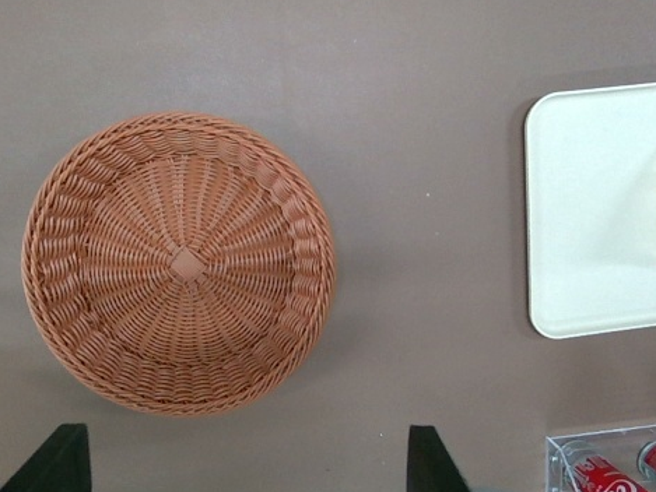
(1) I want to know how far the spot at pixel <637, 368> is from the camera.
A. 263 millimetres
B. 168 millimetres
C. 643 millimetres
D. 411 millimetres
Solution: C
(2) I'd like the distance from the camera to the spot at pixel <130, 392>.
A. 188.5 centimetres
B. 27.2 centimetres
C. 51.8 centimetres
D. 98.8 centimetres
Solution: C
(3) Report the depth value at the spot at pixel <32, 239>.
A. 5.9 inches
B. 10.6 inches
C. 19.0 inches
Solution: C
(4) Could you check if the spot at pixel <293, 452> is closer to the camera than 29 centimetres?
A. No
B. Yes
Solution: A
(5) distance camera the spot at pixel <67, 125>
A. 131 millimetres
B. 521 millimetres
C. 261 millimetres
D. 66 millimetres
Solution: B
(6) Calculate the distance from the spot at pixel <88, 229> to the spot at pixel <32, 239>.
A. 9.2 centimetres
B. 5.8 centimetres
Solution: B
